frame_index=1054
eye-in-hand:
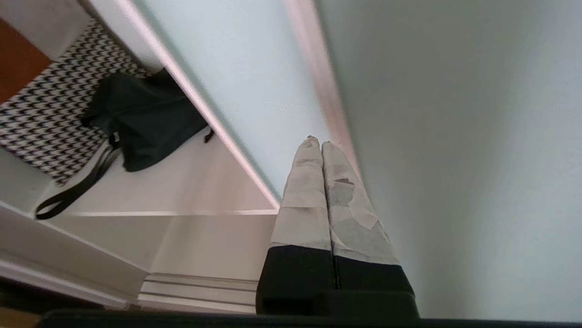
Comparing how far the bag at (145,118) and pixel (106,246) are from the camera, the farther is pixel (106,246).
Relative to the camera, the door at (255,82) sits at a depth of 8.4 in.
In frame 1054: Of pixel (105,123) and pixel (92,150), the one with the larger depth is pixel (92,150).
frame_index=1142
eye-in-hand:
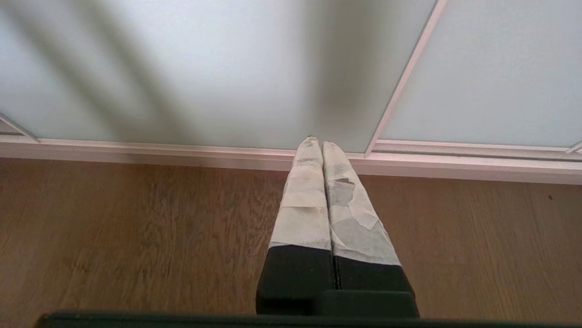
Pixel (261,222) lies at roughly 28.0 in from the camera.
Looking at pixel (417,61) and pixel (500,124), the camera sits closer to pixel (417,61).
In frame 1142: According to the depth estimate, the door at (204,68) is 19.4 in from the camera.
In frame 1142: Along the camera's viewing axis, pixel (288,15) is 15.3 in out.
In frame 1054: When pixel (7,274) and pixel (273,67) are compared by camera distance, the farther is pixel (7,274).
